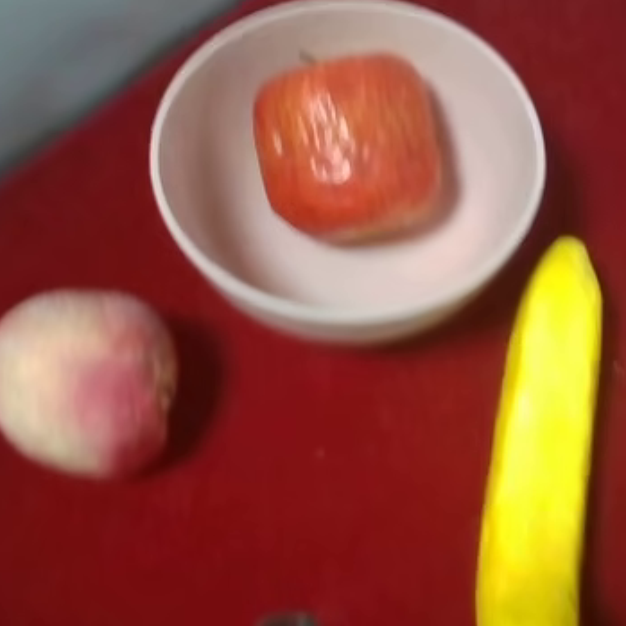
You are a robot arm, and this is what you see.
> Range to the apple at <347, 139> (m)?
About 0.402 m.
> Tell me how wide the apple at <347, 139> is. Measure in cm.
About 7.0 cm.
